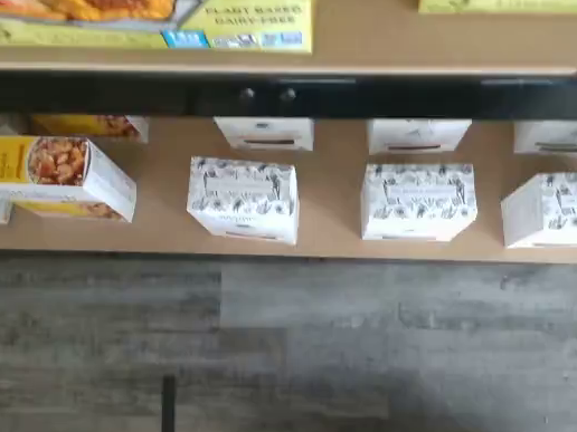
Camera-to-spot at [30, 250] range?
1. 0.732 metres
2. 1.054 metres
2
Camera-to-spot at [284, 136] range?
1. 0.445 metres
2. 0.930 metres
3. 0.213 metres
2
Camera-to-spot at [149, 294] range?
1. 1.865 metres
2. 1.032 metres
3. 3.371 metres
2
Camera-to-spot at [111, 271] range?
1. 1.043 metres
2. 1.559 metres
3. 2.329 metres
1
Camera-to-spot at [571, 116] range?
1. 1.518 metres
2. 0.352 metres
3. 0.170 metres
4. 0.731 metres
2
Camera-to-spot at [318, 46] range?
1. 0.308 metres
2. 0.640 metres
1
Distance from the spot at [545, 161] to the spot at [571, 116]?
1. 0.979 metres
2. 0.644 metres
2
